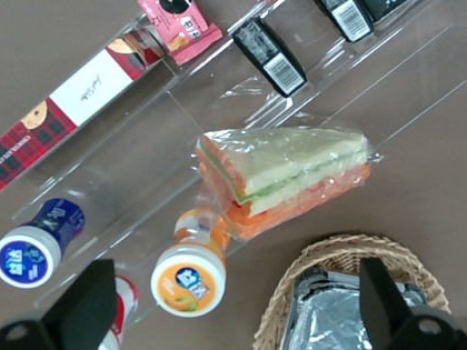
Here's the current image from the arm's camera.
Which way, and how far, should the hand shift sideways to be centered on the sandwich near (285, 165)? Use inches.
0.8 in to the right.
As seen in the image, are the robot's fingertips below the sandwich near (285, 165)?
Yes.
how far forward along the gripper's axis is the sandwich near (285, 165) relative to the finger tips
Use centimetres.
14.5 cm.
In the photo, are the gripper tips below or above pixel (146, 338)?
Above.
